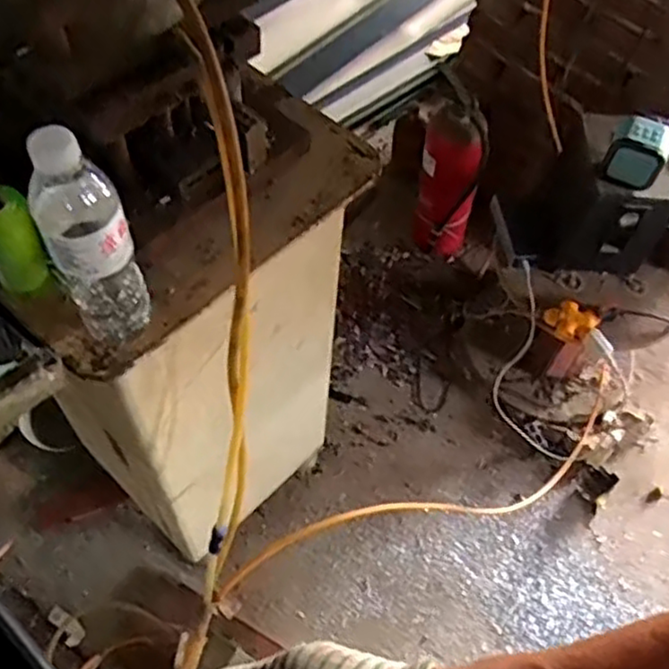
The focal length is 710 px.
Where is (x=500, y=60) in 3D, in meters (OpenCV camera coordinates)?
(0.362, -0.597, 1.551)

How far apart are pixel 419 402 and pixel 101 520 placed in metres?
0.702

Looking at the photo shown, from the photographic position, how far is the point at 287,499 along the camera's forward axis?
1.442 m

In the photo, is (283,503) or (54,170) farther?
(283,503)

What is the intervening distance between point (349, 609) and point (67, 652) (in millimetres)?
508

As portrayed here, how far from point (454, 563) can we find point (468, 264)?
73.1 centimetres

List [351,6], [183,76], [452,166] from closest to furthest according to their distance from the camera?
[183,76] < [452,166] < [351,6]

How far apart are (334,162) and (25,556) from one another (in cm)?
101.9

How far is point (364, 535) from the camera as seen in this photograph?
4.621ft

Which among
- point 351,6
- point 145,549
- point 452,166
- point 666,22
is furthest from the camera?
point 351,6

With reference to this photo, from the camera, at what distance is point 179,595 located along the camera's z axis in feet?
4.315

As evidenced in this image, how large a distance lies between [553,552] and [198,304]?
1027 mm

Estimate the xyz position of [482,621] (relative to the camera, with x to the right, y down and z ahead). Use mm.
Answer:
(278, 542, 1344)

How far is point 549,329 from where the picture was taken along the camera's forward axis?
4.202 ft

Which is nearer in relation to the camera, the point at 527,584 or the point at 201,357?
the point at 201,357

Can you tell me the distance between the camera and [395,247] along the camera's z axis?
5.958ft

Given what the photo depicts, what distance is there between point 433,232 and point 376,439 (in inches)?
21.12

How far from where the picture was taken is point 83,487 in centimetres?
141.5

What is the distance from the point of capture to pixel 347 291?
1.720m

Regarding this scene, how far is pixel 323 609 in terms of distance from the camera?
1.329m

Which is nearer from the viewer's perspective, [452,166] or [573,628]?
[573,628]

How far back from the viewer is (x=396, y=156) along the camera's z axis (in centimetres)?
183.8

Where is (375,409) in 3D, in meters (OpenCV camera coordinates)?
(0.089, 0.164, 1.562)
